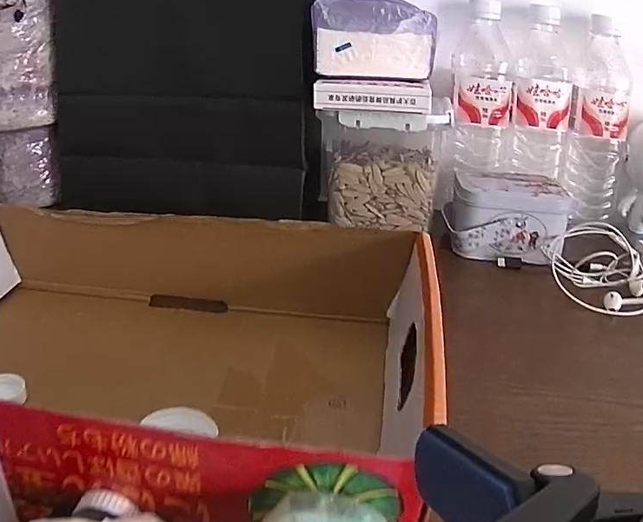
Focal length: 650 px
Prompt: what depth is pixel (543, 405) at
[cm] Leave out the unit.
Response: 36.9

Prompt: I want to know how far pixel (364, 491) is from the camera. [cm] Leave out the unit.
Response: 22.5

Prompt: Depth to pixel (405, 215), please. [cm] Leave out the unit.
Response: 58.1

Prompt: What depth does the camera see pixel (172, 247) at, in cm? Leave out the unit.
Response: 44.3

